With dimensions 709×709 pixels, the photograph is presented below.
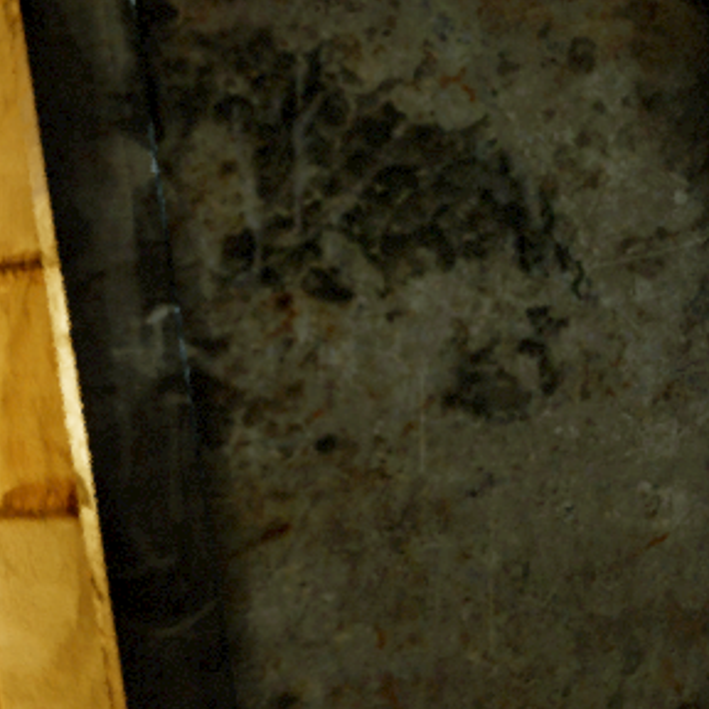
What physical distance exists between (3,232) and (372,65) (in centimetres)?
55

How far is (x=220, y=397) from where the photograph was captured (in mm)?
679

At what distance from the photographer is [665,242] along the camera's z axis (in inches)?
33.5

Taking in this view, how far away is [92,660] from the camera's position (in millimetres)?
996

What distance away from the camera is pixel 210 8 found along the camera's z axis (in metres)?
0.68

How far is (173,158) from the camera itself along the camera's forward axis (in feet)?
2.18

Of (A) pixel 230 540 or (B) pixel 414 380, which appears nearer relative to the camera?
(A) pixel 230 540

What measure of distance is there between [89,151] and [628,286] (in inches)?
21.4

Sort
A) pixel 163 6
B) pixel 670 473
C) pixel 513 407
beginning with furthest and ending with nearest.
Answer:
1. pixel 670 473
2. pixel 513 407
3. pixel 163 6

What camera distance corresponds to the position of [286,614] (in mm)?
701

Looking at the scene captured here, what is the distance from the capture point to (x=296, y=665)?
70cm

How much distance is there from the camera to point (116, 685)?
2.10 feet

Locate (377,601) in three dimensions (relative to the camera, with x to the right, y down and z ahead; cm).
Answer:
(2, 23, 73)

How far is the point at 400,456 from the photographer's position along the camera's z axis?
741mm

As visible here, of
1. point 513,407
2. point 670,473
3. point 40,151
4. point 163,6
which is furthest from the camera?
point 670,473

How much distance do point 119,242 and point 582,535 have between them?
532 mm

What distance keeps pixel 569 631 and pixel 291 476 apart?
333 millimetres

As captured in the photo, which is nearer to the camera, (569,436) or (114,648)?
(114,648)

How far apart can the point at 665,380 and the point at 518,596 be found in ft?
0.89

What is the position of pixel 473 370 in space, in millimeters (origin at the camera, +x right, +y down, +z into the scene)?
(110, 15, 769)

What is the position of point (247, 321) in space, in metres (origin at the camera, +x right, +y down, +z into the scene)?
(-0.10, -0.03, 0.69)

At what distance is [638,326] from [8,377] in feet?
2.51

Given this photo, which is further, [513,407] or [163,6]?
[513,407]
